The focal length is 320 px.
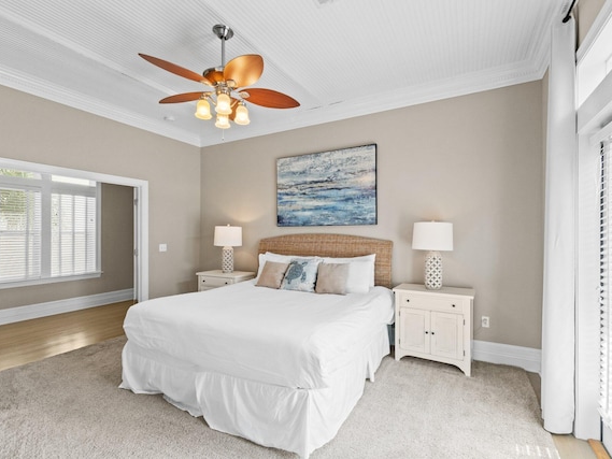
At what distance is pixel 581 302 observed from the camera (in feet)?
6.33

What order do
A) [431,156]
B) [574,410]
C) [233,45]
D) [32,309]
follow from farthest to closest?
[32,309] > [431,156] > [233,45] > [574,410]

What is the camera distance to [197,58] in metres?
2.89

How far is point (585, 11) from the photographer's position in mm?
1883

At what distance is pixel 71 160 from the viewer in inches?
146

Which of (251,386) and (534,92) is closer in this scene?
(251,386)

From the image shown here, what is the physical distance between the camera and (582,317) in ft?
6.31

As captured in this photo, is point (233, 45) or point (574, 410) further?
point (233, 45)

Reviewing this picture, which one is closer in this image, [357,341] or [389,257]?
[357,341]

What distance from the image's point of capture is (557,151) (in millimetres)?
1986

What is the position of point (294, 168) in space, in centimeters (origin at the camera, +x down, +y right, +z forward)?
(-81, -15, 425)

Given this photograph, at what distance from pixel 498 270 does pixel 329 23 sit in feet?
8.75

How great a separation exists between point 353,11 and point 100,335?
14.7 feet

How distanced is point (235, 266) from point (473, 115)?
12.0 ft

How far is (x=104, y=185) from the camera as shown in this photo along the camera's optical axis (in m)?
5.93

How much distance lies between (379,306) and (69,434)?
2.35 metres

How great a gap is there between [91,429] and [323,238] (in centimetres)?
272

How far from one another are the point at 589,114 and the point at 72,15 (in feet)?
11.4

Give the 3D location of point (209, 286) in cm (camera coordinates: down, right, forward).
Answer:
(78, -132, 444)

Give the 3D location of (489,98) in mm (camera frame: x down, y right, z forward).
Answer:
(-1296, 1821, 3078)

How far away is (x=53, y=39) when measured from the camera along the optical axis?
8.57 ft

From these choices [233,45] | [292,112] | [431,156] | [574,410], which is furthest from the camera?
[292,112]

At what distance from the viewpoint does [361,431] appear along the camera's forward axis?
2.03m
